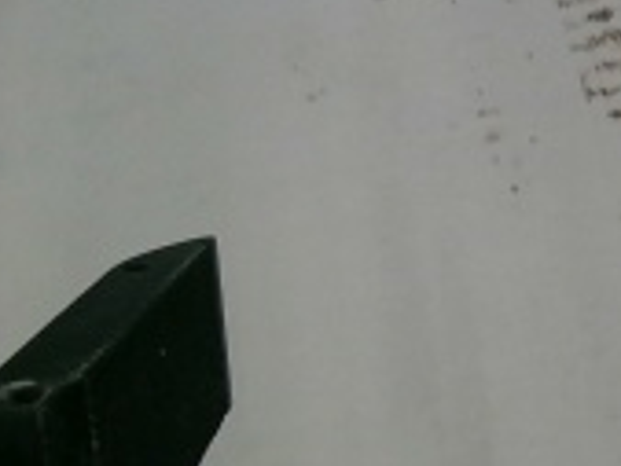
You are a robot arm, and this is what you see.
Operator: Is point (266, 23) at less than 64 centimetres from the camera?
Robot: yes
Operator: How far away from the viewer does point (303, 170) sit in cm?
Robot: 28.9 centimetres
Operator: how far apart point (310, 115) and point (266, 23)
Measure in cm.
Robot: 4.4 centimetres
Operator: Determine whether point (435, 438) is positioned farther from the camera than point (310, 115).
Robot: no
Operator: How far away does point (163, 427) sit from the point where this was shot in cm?
Robot: 8.7 centimetres
Operator: Need depth of point (56, 266) from the camera. Measure in cm.
Robot: 28.5 centimetres
Operator: Give an estimate of the distance between point (435, 438) and point (303, 170). Measure in cm.
Robot: 10.4 centimetres
